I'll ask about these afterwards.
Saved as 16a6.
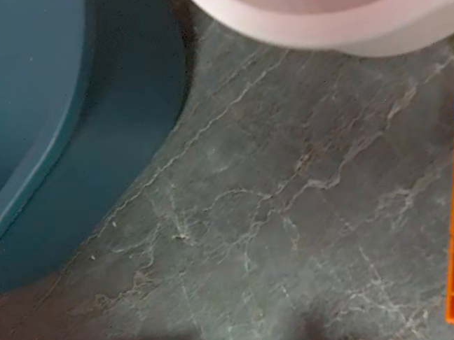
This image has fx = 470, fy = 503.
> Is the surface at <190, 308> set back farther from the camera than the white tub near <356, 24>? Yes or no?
Yes.
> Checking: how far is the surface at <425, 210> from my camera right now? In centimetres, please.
14.4 centimetres.
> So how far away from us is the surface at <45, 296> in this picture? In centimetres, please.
22.8 centimetres.
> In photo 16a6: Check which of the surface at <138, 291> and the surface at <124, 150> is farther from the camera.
The surface at <138, 291>.
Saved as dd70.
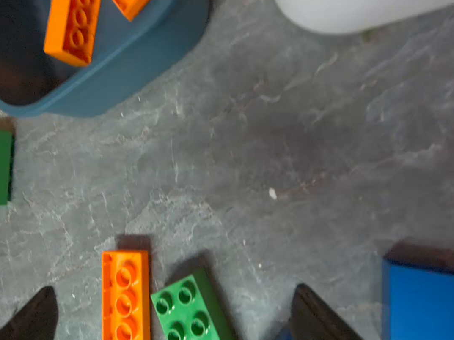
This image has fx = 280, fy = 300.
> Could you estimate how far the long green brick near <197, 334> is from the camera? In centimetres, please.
16.6 centimetres.
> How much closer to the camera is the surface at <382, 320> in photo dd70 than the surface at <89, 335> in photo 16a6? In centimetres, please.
5.1 centimetres.
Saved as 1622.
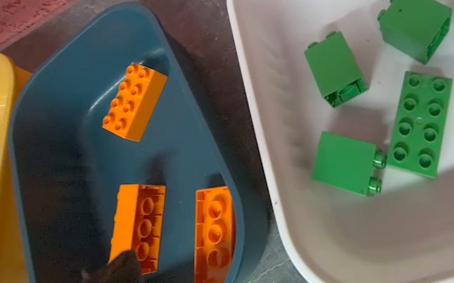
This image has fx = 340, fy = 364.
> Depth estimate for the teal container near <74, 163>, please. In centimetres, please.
36.7 centimetres.
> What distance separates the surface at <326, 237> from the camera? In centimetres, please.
22.7 centimetres.
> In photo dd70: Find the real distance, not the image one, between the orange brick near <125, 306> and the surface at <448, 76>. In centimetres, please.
22.2 centimetres.
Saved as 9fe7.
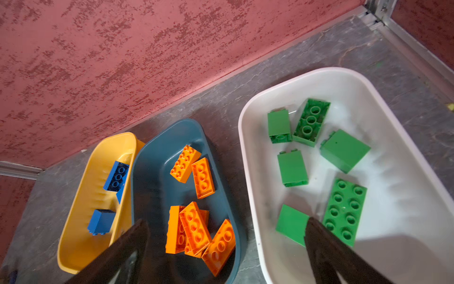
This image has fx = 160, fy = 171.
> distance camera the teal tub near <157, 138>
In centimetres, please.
30.8 centimetres.
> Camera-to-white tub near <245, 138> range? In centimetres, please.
23.3 centimetres.
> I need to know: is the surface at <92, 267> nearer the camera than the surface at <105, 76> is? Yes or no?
Yes.
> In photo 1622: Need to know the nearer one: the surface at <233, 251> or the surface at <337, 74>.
The surface at <337, 74>.
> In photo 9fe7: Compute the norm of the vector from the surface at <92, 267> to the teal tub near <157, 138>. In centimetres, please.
26.2 centimetres.
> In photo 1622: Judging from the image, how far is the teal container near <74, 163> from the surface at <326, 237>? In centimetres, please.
25.1 centimetres.
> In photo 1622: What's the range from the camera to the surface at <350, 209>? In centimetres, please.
24.0 centimetres.
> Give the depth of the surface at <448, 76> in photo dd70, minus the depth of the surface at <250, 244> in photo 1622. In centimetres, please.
-6.2 centimetres.
